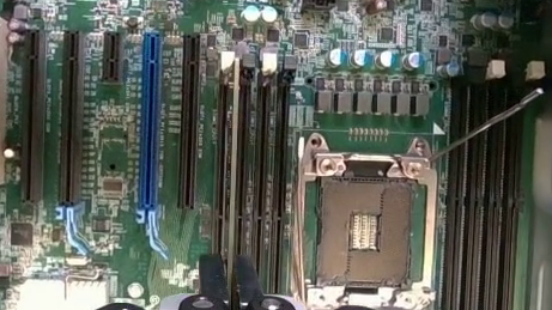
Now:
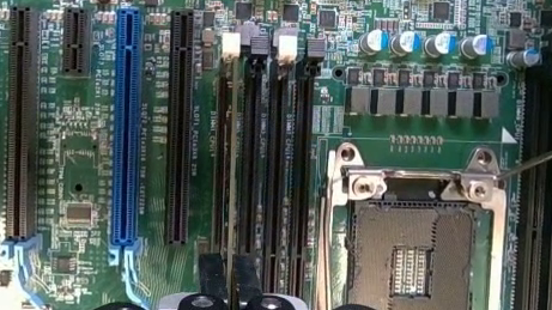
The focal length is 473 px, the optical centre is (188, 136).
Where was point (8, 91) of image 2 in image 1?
[61, 94]
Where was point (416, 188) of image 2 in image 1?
[368, 168]
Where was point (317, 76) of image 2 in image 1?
[293, 83]
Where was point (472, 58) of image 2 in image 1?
[410, 69]
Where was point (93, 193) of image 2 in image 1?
[124, 170]
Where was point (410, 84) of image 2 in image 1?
[363, 89]
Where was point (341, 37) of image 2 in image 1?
[311, 54]
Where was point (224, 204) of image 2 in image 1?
[222, 179]
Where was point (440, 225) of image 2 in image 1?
[386, 196]
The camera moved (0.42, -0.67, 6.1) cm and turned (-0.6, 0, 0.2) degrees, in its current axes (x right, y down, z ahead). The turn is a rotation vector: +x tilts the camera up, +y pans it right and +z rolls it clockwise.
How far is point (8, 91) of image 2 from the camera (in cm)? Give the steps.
In image 1: (61, 94)
Lens distortion: small
With the camera's turn undone = (61, 94) rotated by (0.6, 0, -0.2) degrees = (61, 89)
Shift in x = 61 − 8 = 53 px
Pixels from centre = 61 − 188 = -127 px
Depth = (focal length × move right − pixels from centre × move ahead) / shift = (473 × 0.42 − (-127) × 6.1) / 53 = (198.66 − (-774.7)) / 53 = 973.36 / 53 = 18.4 cm
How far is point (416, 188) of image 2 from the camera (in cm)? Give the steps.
In image 1: (368, 168)
Lens distortion: small
With the camera's turn undone = (368, 168) rotated by (0.6, 0, -0.2) degrees = (368, 162)
Shift in x = 368 − 416 = -48 px
Pixels from centre = 368 − 188 = 180 px
Depth = (focal length × move right − pixels from centre × move ahead) / shift = (473 × 0.42 − 180 × 6.1) / (-48) = (198.66 − 1098) / (-48) = -899.34 / (-48) = 18.7 cm
